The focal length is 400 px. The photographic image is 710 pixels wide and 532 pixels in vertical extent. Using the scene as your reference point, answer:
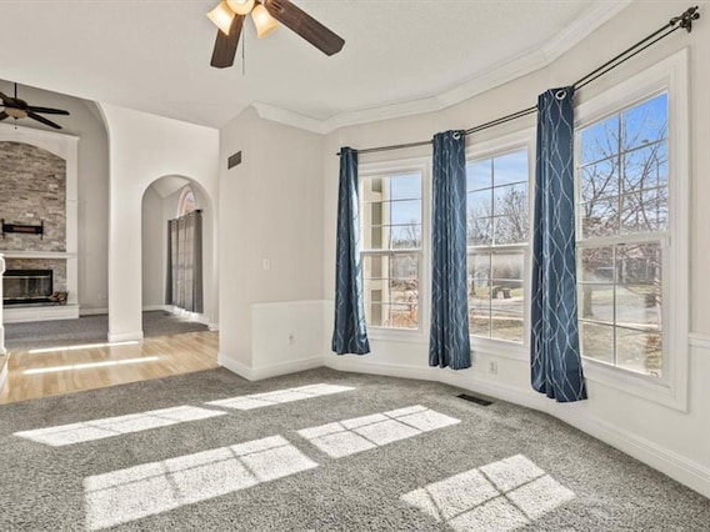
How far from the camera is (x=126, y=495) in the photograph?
191 cm

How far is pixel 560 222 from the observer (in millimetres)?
2766

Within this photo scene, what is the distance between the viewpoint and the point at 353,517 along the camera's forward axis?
5.87 ft

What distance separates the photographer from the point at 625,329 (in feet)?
8.34

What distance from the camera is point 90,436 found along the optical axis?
2.58m

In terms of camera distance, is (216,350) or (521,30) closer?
(521,30)

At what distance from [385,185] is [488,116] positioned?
1220 mm

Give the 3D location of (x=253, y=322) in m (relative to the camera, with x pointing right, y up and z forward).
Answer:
(-1.05, -0.58, 4.01)

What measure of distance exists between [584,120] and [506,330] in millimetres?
1709

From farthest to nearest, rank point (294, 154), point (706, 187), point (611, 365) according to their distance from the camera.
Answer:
point (294, 154) → point (611, 365) → point (706, 187)

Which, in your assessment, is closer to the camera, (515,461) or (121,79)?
(515,461)

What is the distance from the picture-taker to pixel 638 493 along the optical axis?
205 centimetres

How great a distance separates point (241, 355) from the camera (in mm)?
4168

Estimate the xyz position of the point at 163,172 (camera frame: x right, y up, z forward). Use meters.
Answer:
(-3.16, 1.53, 6.36)

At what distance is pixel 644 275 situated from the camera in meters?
2.44

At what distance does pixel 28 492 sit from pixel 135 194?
5065 millimetres

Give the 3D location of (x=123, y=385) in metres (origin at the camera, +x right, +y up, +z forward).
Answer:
(-2.24, -1.15, 3.71)

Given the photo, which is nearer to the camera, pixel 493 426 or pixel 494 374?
pixel 493 426

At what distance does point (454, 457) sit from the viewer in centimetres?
238

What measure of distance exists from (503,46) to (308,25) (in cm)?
165

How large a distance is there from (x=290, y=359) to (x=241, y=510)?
8.09 feet

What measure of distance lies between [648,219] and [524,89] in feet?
4.82

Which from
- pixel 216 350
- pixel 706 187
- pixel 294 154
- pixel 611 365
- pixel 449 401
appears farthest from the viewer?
pixel 216 350
